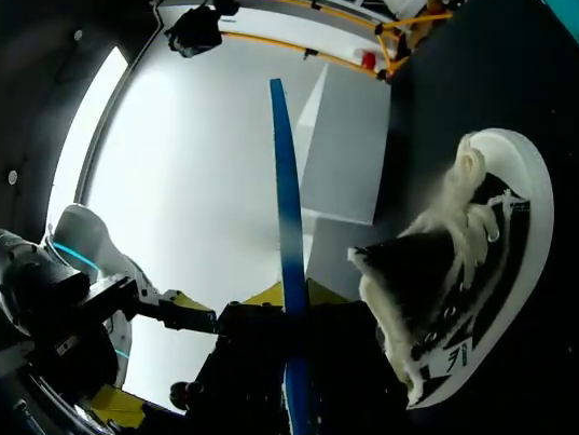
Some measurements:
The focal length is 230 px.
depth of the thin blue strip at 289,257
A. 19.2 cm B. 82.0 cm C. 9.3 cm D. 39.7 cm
C
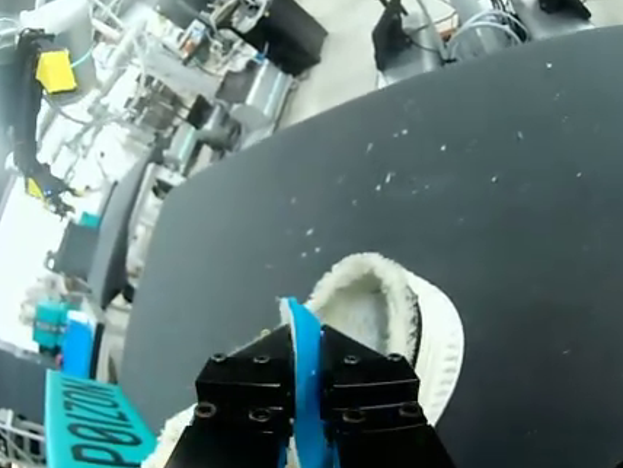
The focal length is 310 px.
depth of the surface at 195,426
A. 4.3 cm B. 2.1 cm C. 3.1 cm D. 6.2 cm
D
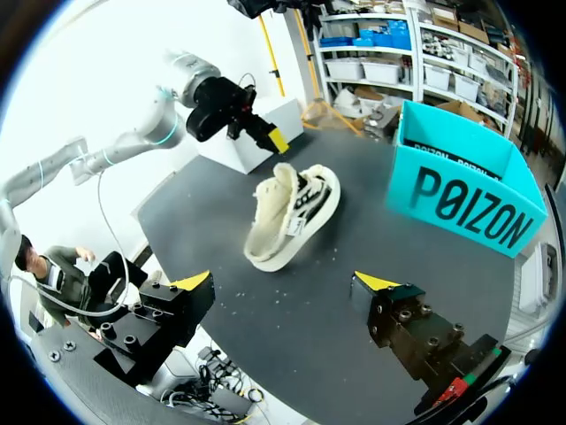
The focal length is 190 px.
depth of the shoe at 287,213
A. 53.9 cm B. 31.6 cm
B
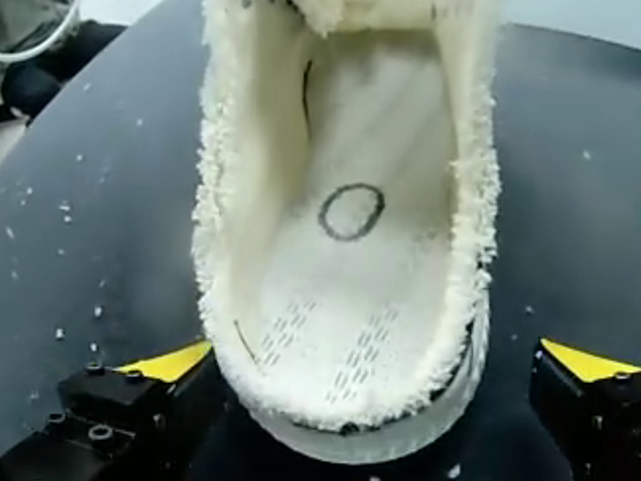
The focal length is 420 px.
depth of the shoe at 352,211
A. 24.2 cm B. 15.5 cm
B
